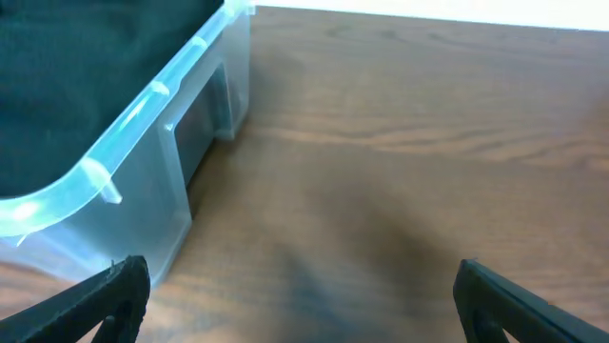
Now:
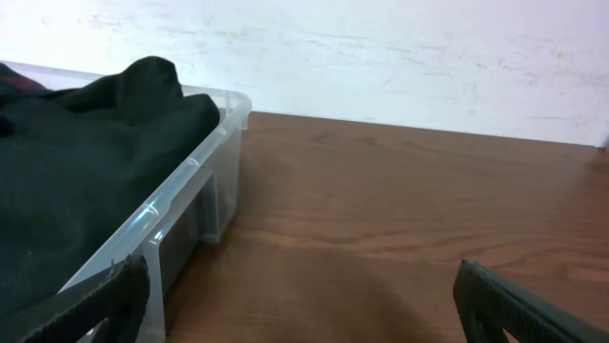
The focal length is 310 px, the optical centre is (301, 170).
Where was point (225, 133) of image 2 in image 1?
[231, 14]
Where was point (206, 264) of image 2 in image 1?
[224, 158]
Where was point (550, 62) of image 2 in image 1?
out of view
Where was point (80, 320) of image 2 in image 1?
on the gripper
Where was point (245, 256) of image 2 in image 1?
[261, 151]
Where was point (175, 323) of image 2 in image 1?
[199, 209]
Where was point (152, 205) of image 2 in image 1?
[162, 83]
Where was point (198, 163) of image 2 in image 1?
[206, 43]
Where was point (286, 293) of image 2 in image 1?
[303, 183]
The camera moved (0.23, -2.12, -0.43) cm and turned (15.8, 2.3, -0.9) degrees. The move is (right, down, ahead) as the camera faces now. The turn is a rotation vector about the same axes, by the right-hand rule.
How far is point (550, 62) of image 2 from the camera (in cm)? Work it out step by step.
Same point in image 1: out of view, so can't triangulate
Depth ~ 52.1 cm
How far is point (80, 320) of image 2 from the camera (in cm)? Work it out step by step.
Same point in image 1: it moves with the camera, so can't triangulate
Depth ~ 6.7 cm
